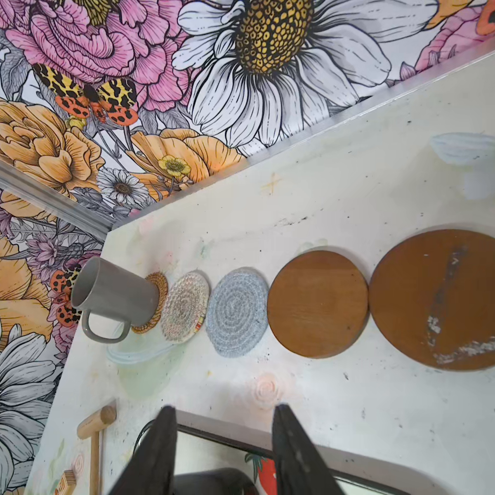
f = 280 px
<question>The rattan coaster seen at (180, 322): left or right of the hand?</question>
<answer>left</answer>
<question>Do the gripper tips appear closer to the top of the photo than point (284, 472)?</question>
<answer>yes</answer>
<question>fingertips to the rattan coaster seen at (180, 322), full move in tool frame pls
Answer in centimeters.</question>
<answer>6.2 centimeters left, 18.0 centimeters down, 27.8 centimeters forward</answer>
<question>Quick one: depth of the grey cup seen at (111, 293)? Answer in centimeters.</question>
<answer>about 41.7 centimeters</answer>
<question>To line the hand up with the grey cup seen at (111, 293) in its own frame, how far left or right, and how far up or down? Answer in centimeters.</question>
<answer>16.3 centimeters left, 13.9 centimeters down</answer>
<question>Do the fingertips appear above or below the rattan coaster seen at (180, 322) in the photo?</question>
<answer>below</answer>
